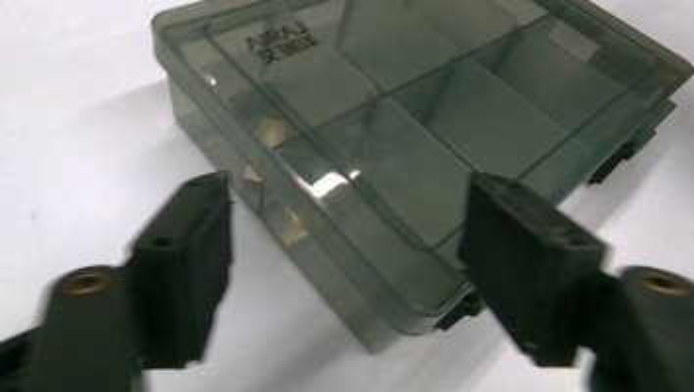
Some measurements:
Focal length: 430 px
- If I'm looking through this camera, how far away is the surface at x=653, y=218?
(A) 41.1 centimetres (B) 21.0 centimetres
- (B) 21.0 centimetres
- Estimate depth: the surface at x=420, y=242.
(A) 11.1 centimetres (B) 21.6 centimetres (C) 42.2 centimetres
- (A) 11.1 centimetres
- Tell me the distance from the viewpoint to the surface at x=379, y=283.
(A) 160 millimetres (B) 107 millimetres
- (B) 107 millimetres
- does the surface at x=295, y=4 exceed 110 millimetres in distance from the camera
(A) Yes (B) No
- (A) Yes
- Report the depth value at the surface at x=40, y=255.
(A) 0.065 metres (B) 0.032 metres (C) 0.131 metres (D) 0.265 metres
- (C) 0.131 metres
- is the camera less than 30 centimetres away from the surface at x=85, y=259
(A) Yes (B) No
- (A) Yes
